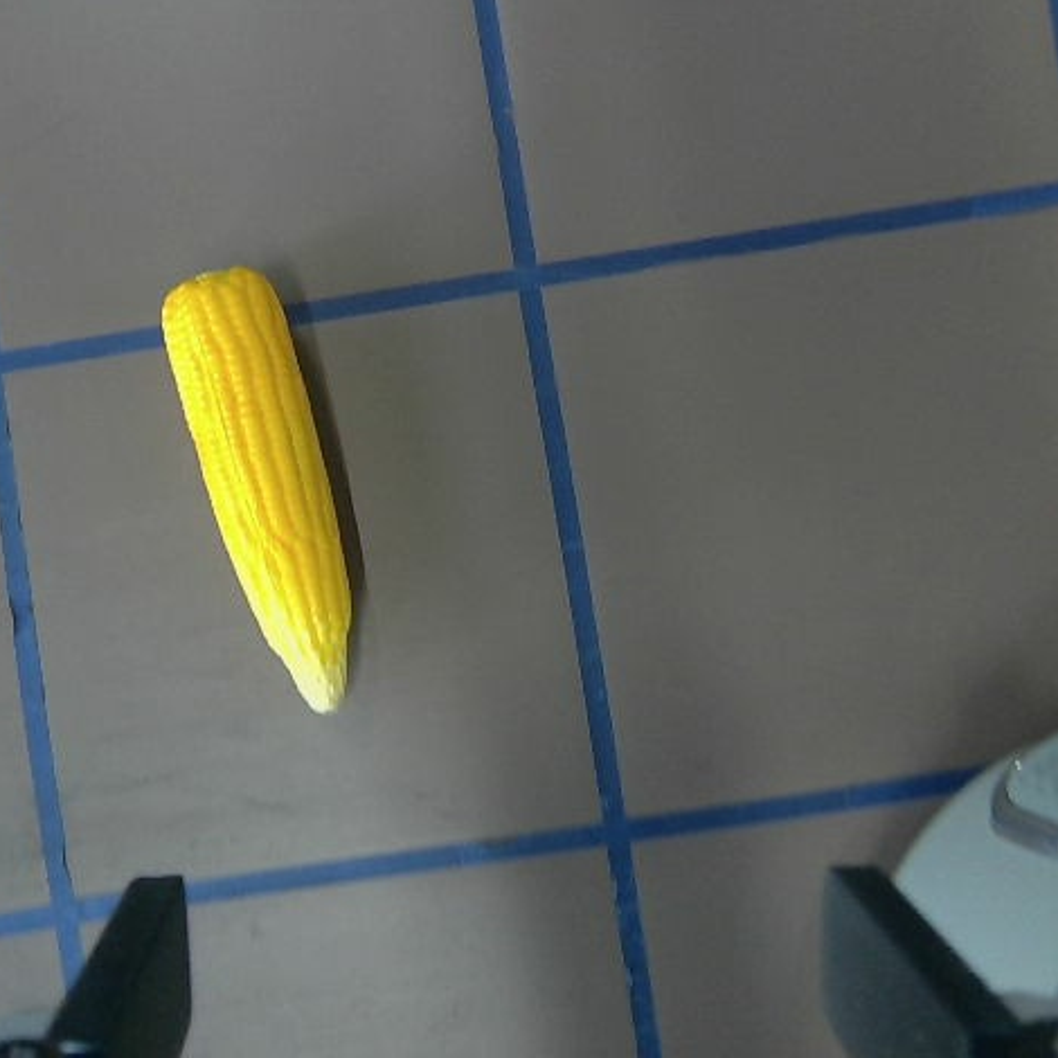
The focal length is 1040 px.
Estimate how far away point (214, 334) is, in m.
0.412
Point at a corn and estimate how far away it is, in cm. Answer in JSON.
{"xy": [226, 332], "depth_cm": 41.1}
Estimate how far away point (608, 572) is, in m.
0.450
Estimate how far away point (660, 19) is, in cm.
45.5
